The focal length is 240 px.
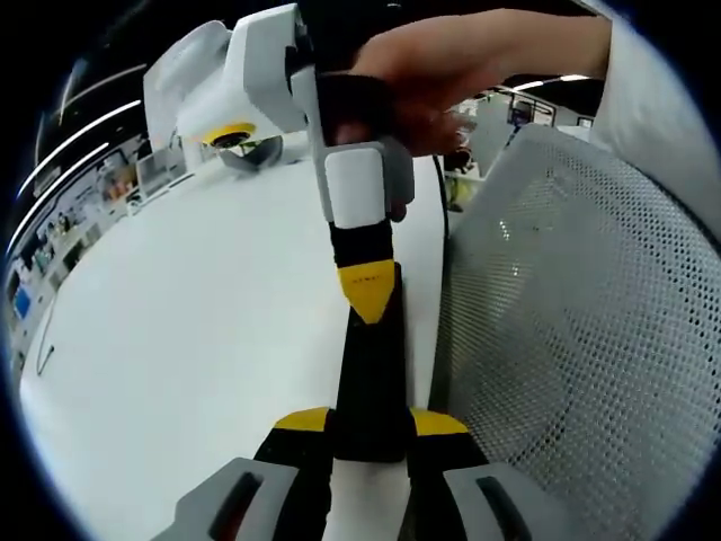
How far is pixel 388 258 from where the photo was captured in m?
0.103

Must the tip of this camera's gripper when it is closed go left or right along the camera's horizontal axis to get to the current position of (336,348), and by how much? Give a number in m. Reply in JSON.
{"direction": "left", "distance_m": 0.022}

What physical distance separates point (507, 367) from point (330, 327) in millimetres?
124

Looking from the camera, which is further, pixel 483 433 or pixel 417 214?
pixel 417 214

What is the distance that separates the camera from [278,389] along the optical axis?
0.136 metres

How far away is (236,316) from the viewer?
0.179 meters

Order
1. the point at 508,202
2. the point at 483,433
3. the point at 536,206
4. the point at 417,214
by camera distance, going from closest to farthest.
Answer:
1. the point at 483,433
2. the point at 536,206
3. the point at 508,202
4. the point at 417,214

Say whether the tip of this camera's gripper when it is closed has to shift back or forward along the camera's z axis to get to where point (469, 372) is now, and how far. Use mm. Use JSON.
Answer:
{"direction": "forward", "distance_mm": 23}

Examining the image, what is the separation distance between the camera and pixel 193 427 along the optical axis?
108 millimetres

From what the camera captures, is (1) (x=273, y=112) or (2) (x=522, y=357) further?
(2) (x=522, y=357)

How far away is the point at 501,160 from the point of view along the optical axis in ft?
0.597

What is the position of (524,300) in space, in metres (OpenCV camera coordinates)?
(0.098, 0.007, 0.132)

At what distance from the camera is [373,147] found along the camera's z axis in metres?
0.071

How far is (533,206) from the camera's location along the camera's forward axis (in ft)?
0.462

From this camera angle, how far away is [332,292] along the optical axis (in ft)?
0.644

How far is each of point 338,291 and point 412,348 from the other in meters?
0.079

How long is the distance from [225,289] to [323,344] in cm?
12.5

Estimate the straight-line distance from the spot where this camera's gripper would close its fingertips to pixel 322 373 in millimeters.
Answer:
36

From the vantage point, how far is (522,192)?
0.154m

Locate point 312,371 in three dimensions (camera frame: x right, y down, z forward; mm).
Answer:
(-39, 53, 145)

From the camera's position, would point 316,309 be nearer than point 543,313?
No

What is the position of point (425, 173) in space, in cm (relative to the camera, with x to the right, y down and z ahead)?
(10.5, -23.3, 42.8)

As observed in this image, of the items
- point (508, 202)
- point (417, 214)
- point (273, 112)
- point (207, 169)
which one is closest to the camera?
point (273, 112)

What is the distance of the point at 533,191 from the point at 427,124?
0.361 ft

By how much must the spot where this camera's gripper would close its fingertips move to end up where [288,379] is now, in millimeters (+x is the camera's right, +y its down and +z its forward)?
(-52, 8, 17)

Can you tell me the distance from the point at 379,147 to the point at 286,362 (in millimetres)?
139

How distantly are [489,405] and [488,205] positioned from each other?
168 mm
